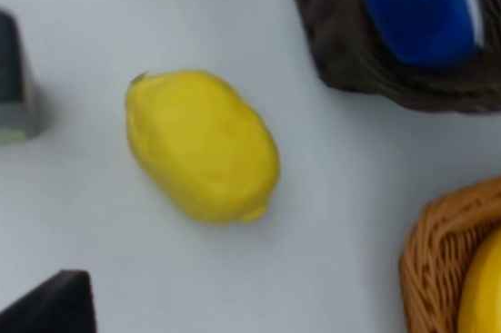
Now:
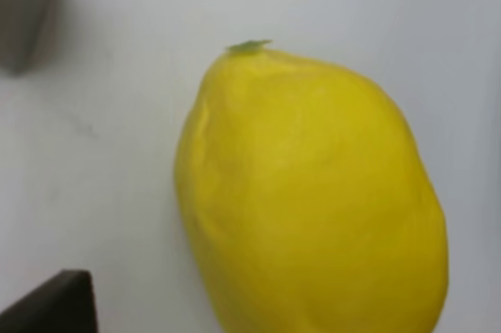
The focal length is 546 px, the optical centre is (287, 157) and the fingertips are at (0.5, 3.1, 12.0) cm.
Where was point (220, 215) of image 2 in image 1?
[154, 152]
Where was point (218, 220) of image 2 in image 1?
[154, 154]
